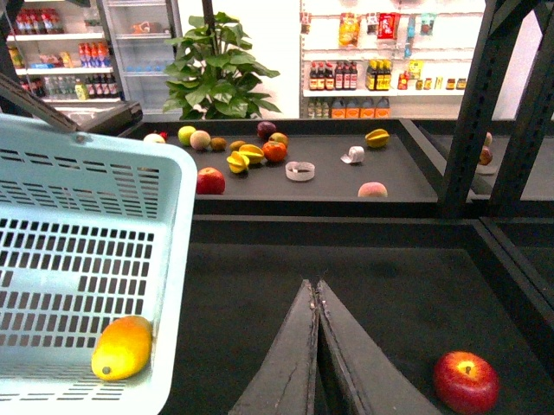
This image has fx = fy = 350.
### How far does the surface at (45, 303) lie from the point of view of this shot?
[a] 82.4 centimeters
[b] 28.4 centimeters
[c] 48.4 centimeters
c

### Estimate the distance from the camera to the surface at (117, 124).
[a] 88.6 centimeters
[b] 145.3 centimeters
b

### Is the surface at (456, 379) farther from the camera than the surface at (49, 377), or is it the other way around?
[a] the surface at (49, 377)
[b] the surface at (456, 379)
b

